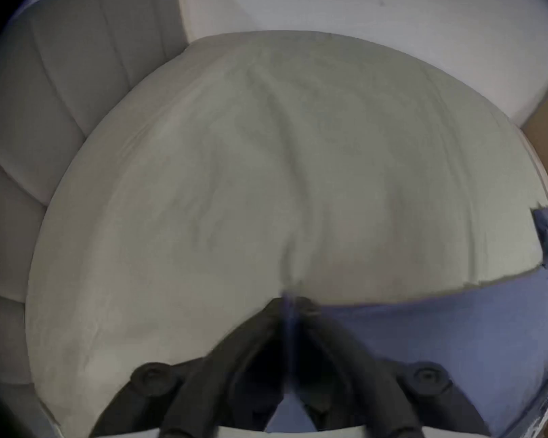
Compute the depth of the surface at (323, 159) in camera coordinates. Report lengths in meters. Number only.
0.155
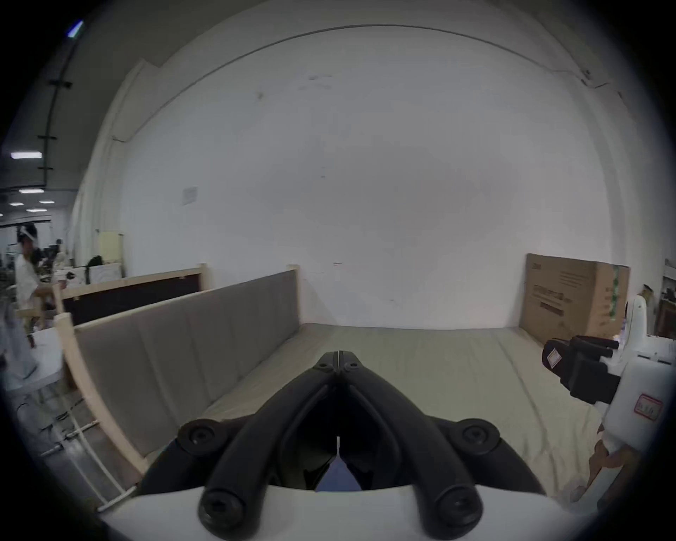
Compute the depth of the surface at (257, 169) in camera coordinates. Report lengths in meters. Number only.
1.237
